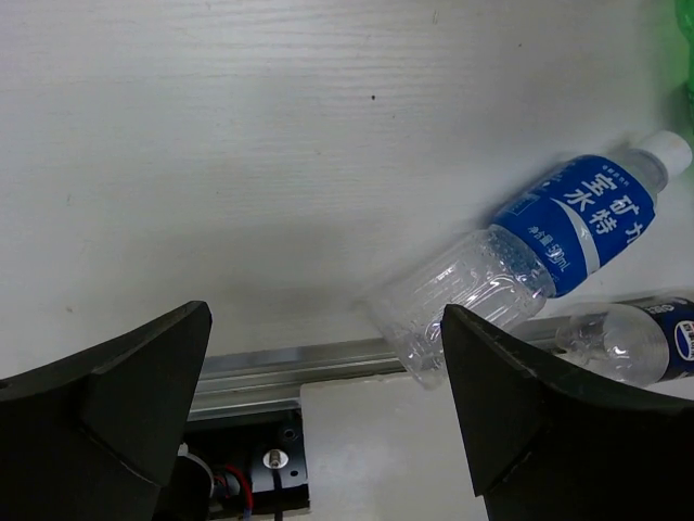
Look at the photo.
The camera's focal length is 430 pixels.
Q: If I'm looking through this camera, how far away is the spot at (534,234) in inches?
A: 9.0 inches
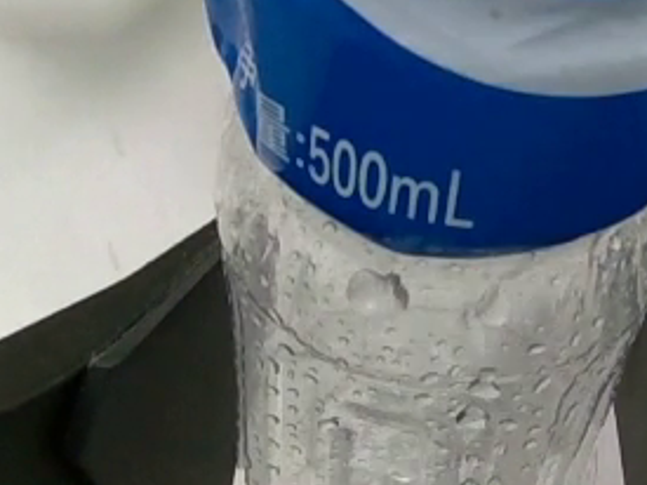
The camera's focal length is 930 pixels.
Q: If I'm looking through this camera, how far away is the spot at (168,8) in inches?
A: 18.0 inches
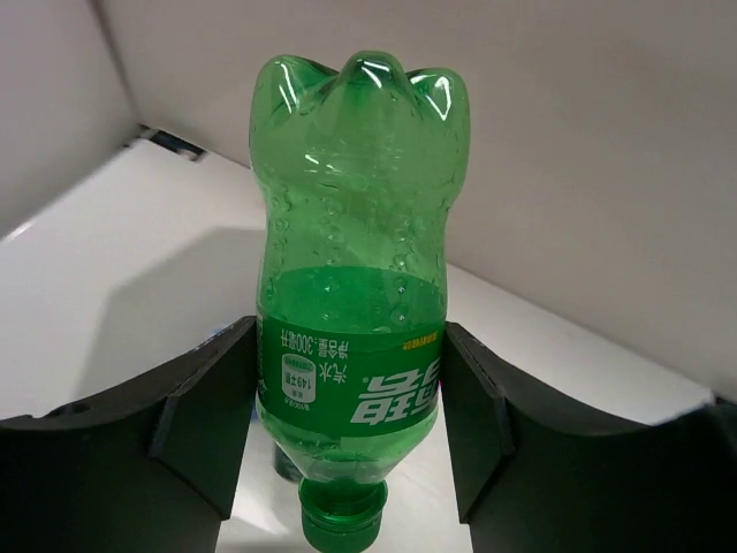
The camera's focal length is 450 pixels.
Q: If I'm looking through this camera, how far away is the spot at (245,368) in inches?
A: 4.9 inches
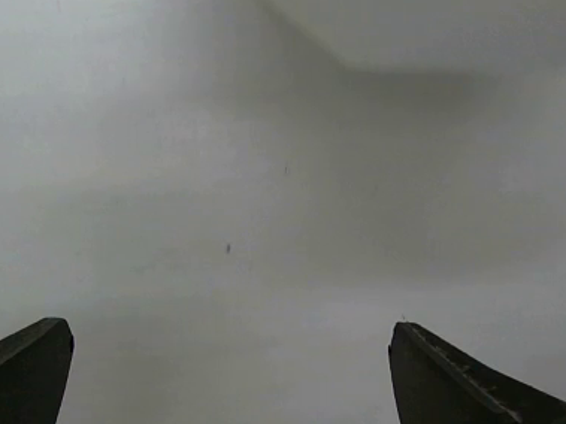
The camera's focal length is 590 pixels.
Q: If I'm looking through this camera, how far away is the spot at (5,262) in inches?
A: 11.4 inches
